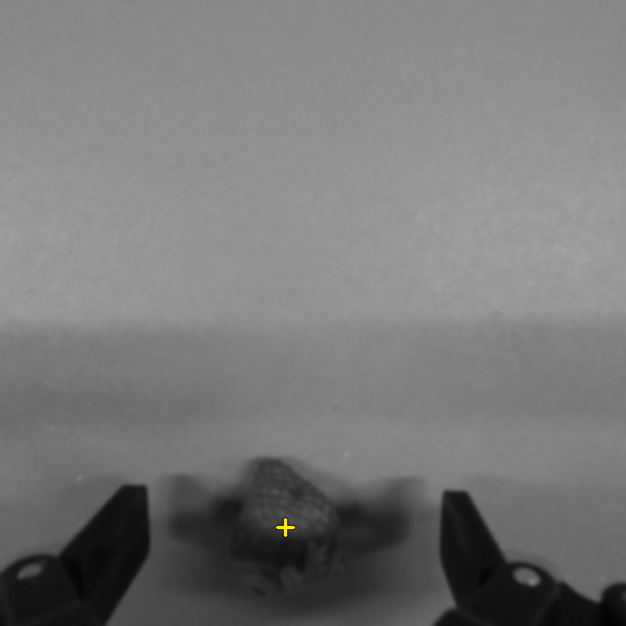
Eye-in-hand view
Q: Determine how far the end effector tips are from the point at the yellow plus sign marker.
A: 3 cm away.
